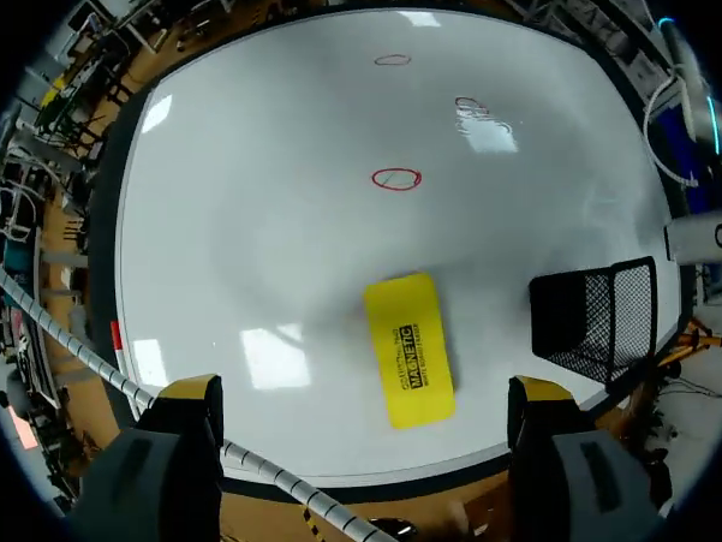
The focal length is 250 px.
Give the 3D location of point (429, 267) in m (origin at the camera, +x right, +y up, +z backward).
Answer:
(0.053, 0.003, -0.191)

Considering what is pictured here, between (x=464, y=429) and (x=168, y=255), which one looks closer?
(x=464, y=429)

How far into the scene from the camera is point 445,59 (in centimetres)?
20.9

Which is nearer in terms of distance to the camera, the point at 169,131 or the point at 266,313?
the point at 266,313

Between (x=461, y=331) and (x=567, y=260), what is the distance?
132 millimetres

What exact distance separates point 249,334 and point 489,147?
0.275 m

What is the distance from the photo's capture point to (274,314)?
195 millimetres

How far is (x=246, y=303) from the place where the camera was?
0.197 m

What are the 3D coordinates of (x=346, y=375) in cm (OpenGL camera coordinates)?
(-1.2, -8.2, -18.8)

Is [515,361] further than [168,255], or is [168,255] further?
[168,255]

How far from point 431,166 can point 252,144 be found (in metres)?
0.170

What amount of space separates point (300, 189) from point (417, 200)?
0.320 feet

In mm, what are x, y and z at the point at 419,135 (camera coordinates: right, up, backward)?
(53, 123, -201)

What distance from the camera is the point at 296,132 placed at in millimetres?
208

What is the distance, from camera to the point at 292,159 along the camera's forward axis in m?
0.206

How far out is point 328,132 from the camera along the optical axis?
0.206 metres

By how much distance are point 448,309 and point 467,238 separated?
0.195 ft

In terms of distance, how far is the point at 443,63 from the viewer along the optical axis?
208mm

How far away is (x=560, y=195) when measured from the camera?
18.9cm

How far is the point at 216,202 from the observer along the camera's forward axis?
20.7 centimetres

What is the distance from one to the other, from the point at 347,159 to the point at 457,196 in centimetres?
9.8
